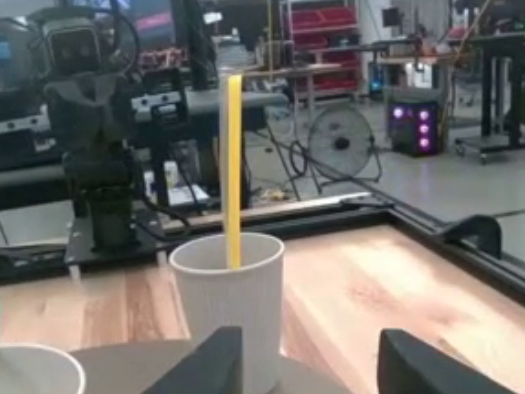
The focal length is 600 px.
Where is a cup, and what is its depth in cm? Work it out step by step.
Position in the image: (231, 299)
Opposite edges: (185, 314), (280, 318)
Apparent size = √((280 − 185)² + (318 − 314)²) = 95 px
Real size ≈ 6.8 cm
Depth = focal length × real size / apparent size = 600 × 6.8 / 95 = 42.9 cm
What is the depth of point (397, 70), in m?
4.945
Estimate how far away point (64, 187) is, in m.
1.080
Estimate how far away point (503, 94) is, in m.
4.732
